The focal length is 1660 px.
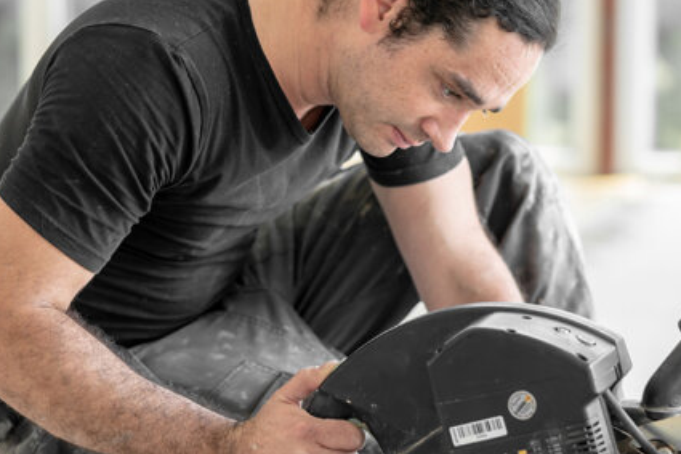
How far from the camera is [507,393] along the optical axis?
57.6 inches

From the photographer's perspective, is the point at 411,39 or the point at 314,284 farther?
the point at 314,284

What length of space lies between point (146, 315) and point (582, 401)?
0.78 m

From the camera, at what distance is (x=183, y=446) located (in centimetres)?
169

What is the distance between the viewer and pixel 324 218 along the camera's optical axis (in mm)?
2262

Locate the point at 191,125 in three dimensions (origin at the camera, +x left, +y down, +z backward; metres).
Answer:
(0.16, -0.11, -1.82)

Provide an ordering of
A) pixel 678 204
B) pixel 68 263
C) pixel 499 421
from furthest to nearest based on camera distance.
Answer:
1. pixel 678 204
2. pixel 68 263
3. pixel 499 421

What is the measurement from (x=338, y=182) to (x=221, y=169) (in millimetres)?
385

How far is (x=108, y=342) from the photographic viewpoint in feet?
6.09

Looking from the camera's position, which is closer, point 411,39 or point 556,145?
point 411,39

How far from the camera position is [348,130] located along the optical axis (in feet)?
6.42

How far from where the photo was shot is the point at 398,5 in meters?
1.79

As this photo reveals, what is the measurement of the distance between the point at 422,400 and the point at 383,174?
2.03 feet

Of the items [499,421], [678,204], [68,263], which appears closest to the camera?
[499,421]

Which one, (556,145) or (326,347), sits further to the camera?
(556,145)

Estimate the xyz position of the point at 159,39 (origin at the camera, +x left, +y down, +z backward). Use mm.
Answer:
(189, -197, -1804)

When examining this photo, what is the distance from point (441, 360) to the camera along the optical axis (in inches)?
58.5

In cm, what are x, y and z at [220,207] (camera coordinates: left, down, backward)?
(14, -2, -199)

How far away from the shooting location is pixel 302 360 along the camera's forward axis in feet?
6.92

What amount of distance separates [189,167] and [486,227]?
503 millimetres

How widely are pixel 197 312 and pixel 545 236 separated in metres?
0.48

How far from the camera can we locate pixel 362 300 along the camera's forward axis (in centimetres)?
225

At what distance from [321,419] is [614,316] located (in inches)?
89.8
